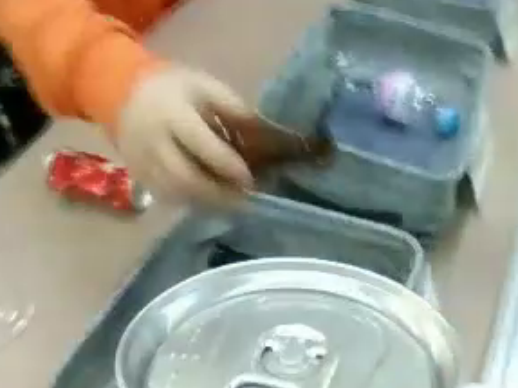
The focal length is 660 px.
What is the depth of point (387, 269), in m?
0.586
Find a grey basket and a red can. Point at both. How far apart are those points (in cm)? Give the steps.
Grey basket: at (268, 228), depth ≈ 62.7 cm
Red can: at (80, 175), depth ≈ 71.6 cm
Gap across the image ≈ 21.5 cm
Depth gap = 71.6 − 62.7 = 8.9 cm
Total distance = √(gap across the image² + depth gap²) = √(21.5² + 8.9²) = 23.3 cm
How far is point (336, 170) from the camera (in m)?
0.621
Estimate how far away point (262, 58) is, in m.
0.934
